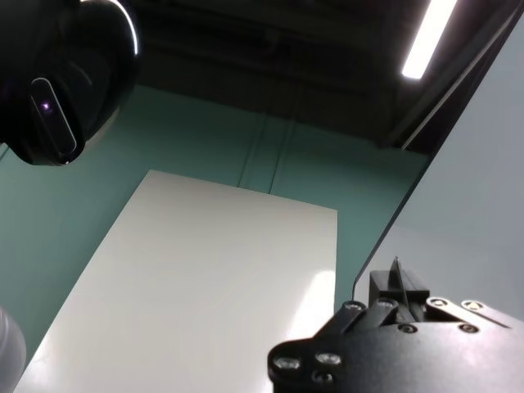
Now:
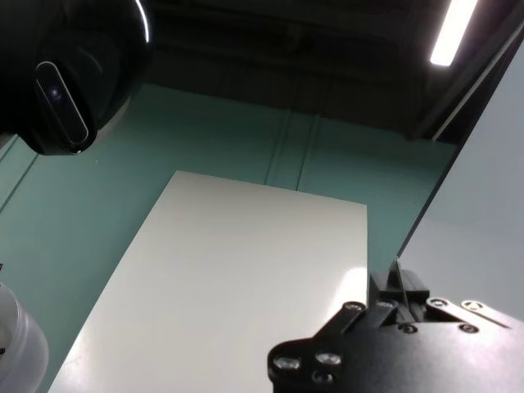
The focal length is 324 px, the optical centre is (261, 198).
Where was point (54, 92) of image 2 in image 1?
[46, 106]
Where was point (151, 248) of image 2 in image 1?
[123, 247]
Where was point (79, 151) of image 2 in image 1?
[66, 162]
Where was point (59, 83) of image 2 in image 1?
[51, 97]
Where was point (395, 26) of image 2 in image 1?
[369, 39]
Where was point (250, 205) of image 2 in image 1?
[225, 207]
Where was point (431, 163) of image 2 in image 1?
[399, 171]
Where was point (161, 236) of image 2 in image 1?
[134, 235]
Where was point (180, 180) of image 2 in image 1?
[153, 179]
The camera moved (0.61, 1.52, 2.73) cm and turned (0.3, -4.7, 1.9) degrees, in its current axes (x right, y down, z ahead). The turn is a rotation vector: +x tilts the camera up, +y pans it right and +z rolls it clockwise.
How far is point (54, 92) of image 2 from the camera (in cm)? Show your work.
Match in image 1: (46, 106)
Lens distortion: small
Without the rotation = (46, 106) rotated by (-0.3, 4.7, -1.9) degrees = (80, 119)
Disparity in y = 119 − 92 = 27 px
Pixels from centre = 119 − 198 = -79 px
Depth = (focal length × move down − pixels from centre × move ahead) ÷ disparity = (324 × 1.52 − (-79) × 2.73) ÷ 27 = (492.48 − (-215.67)) ÷ 27 = 708.15 ÷ 27 = 26.2 cm
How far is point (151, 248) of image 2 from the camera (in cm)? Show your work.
Match in image 1: (123, 247)
Lens distortion: small
Without the rotation = (123, 247) rotated by (-0.3, 4.7, -1.9) degrees = (155, 251)
Disparity in x = 155 − 151 = 4 px, too small to triangulate
Depth ≈ 114.4 cm
